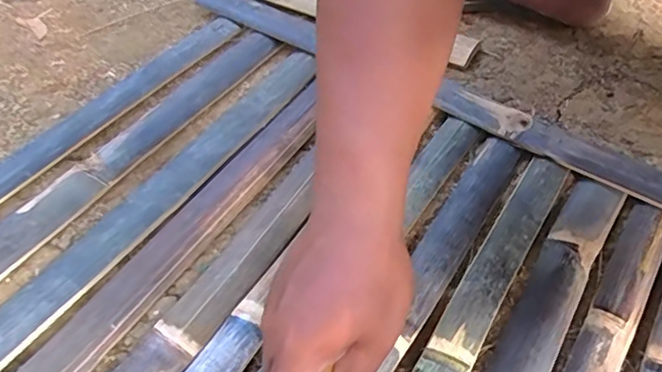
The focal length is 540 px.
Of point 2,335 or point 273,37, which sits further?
point 273,37

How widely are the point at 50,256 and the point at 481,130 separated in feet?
1.31

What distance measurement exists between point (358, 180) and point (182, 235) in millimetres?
221

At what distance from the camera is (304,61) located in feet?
1.98

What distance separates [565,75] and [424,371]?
0.37 m

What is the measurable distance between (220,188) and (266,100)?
0.385 ft

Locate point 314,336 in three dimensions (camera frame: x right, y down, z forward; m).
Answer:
(-0.007, 0.081, 0.295)

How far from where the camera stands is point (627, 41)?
1.958ft

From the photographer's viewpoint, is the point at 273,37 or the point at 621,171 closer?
the point at 621,171

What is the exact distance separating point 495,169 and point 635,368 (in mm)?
201

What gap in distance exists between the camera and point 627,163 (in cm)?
45.6

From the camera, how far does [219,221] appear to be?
48.7 cm

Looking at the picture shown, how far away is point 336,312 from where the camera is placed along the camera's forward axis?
0.29 metres

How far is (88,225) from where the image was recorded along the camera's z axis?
0.51 m

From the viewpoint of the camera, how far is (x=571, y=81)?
1.844 feet

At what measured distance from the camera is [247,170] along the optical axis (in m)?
0.51

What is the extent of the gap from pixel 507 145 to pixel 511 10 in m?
0.22

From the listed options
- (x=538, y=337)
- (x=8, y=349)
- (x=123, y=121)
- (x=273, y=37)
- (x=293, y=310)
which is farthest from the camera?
(x=273, y=37)

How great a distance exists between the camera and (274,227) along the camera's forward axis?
0.47 m

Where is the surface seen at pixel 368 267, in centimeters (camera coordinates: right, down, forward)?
(2.3, 4.5, 30.1)

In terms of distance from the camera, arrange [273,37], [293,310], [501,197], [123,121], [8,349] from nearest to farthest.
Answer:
[293,310]
[8,349]
[501,197]
[123,121]
[273,37]

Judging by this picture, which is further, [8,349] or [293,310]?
[8,349]

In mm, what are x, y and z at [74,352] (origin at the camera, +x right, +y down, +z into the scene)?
(-181, 120, 425)
